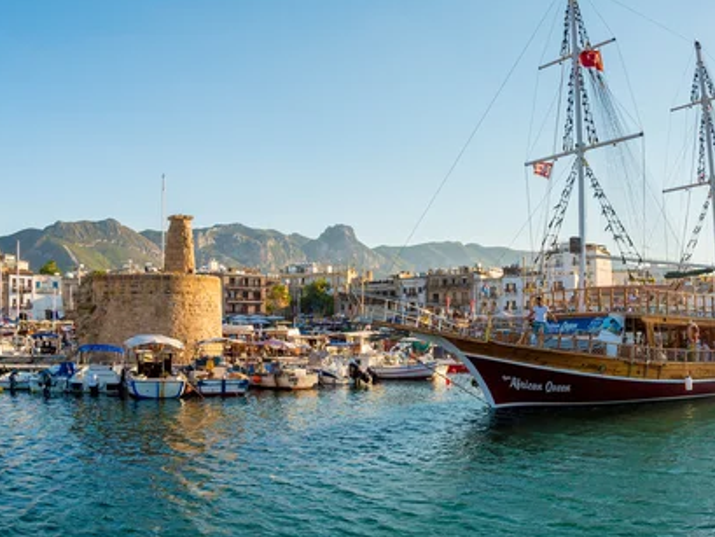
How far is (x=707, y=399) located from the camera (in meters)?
32.6

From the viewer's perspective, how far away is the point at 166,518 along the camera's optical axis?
15.3 m

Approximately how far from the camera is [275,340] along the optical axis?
53935 millimetres

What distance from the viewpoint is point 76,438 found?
25269 mm

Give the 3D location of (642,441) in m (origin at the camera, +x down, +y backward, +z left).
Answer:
(5.14, -22.61, -8.46)

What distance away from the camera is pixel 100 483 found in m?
18.5

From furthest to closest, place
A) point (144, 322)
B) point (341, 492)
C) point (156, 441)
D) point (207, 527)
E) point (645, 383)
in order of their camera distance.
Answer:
point (144, 322), point (645, 383), point (156, 441), point (341, 492), point (207, 527)

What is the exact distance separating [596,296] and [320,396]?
14783mm

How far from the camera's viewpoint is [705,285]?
52823mm

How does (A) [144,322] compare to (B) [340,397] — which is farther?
(A) [144,322]

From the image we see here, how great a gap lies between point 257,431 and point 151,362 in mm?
14636

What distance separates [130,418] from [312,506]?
1610 centimetres

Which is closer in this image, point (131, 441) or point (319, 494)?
point (319, 494)

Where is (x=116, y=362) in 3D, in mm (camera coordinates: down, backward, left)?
(5710, -46310, 14565)

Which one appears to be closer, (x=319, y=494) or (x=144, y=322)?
(x=319, y=494)

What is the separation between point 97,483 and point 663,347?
75.7 ft

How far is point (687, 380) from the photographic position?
3062 cm

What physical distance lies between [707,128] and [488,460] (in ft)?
134

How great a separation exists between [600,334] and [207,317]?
87.9 feet

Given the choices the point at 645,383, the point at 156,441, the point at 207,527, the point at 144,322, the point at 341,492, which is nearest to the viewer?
the point at 207,527

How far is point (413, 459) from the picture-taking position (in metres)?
21.2

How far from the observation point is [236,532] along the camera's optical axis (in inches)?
561

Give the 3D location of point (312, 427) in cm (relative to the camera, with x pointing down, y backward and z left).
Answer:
(574, -2760, 164)
